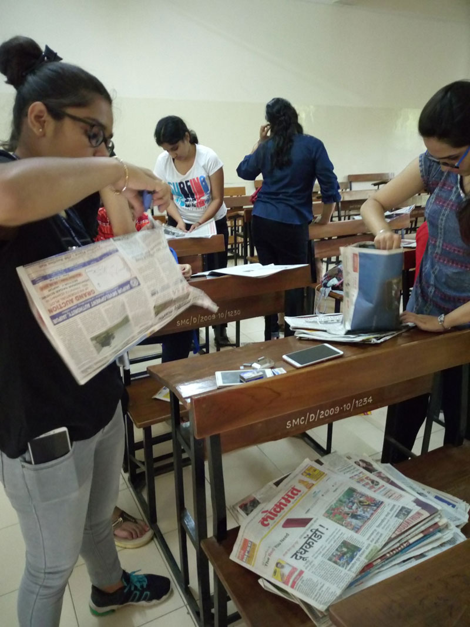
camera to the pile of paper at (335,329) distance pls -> 1.47m
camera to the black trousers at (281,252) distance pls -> 2.96m
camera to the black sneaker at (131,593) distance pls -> 1.51m
